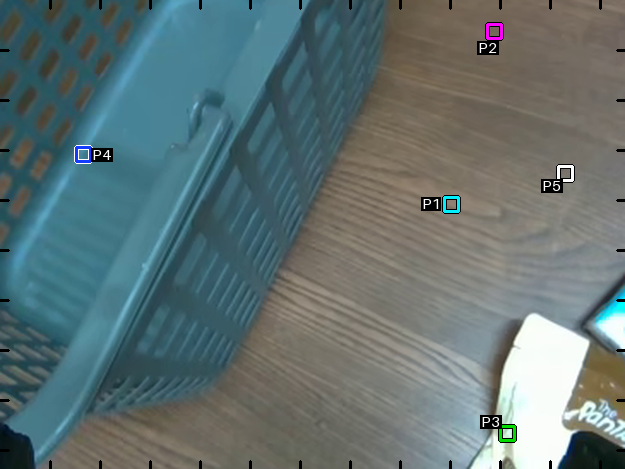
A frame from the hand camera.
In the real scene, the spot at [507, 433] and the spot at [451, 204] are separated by eighteen centimetres, point to point.
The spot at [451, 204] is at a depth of forty-six centimetres.
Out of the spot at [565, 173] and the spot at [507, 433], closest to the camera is the spot at [507, 433].
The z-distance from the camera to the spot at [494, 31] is fifty-one centimetres.
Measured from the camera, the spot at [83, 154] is fifty centimetres away.
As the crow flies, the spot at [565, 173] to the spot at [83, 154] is forty-two centimetres.
